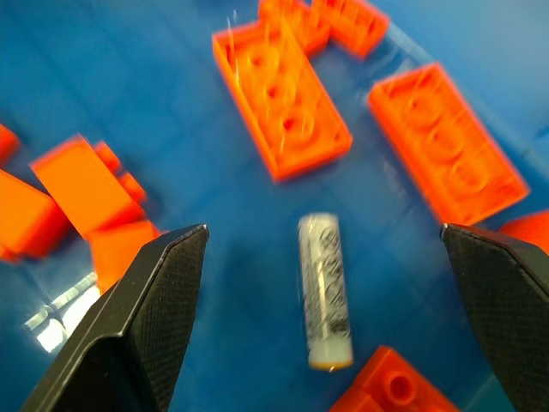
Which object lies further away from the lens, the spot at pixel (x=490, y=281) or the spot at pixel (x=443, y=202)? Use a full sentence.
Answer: Between the spot at pixel (x=490, y=281) and the spot at pixel (x=443, y=202), the object deeper in the scene is the spot at pixel (x=443, y=202).
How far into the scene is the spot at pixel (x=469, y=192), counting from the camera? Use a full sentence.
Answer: In this image, the depth of the spot at pixel (x=469, y=192) is roughly 12.0cm.
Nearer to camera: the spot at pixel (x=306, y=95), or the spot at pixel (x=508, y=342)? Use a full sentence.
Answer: The nearer to the camera, of the spot at pixel (x=306, y=95) and the spot at pixel (x=508, y=342), is the spot at pixel (x=508, y=342).
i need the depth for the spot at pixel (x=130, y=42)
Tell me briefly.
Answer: The depth of the spot at pixel (x=130, y=42) is 15.1cm.
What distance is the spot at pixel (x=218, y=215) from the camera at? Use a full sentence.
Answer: Relative to the camera, the spot at pixel (x=218, y=215) sits at a depth of 12.4cm.
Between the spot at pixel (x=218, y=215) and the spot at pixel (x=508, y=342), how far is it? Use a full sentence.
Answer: The vector from the spot at pixel (x=508, y=342) to the spot at pixel (x=218, y=215) has a length of 9.1cm.
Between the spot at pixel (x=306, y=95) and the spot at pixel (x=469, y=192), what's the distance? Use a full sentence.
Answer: The direct distance between the spot at pixel (x=306, y=95) and the spot at pixel (x=469, y=192) works out to 7.0cm.
